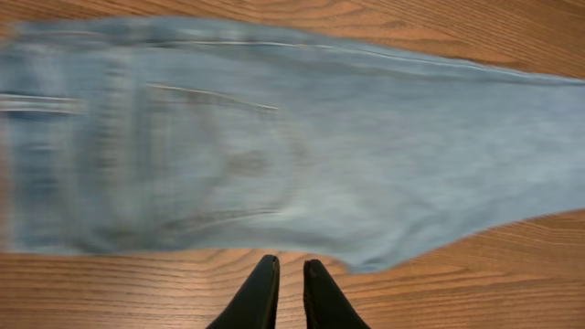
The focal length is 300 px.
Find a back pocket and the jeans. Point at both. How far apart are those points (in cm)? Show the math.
Back pocket: at (226, 147), depth ≈ 30.6 cm
Jeans: at (206, 132), depth ≈ 30.0 cm
Offset in the image plane ≈ 2.4 cm
Depth offset = 30.6 - 30.0 = 0.6 cm
Straight-line distance = √(offset in the image plane² + depth offset²) = √(2.4² + 0.6²) = 2.5 cm
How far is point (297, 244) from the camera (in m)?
0.33
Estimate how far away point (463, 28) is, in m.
0.36
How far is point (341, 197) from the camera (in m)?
0.34
